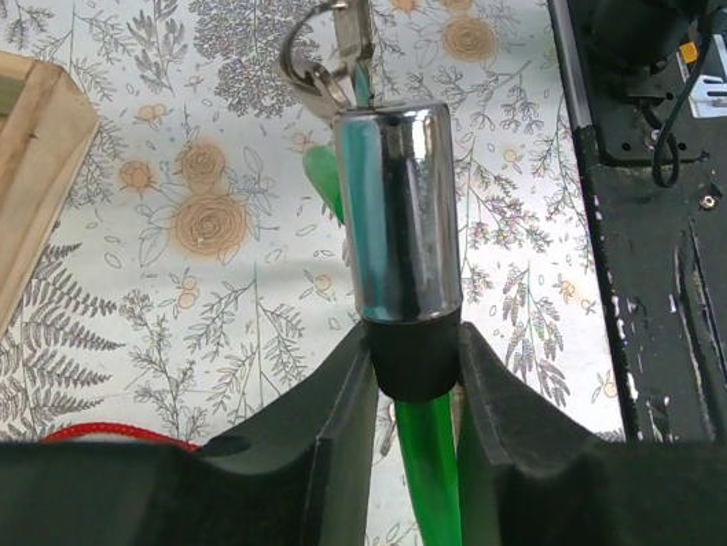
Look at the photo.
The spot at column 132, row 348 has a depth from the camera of 33.8 cm.
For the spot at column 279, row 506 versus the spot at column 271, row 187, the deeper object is the spot at column 271, row 187.
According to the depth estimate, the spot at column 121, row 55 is 40.1 cm from the camera.
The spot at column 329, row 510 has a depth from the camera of 7.6 cm.
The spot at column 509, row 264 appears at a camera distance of 35.6 cm.
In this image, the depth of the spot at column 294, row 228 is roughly 36.2 cm.
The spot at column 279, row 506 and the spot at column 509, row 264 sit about 31.9 cm from each other.
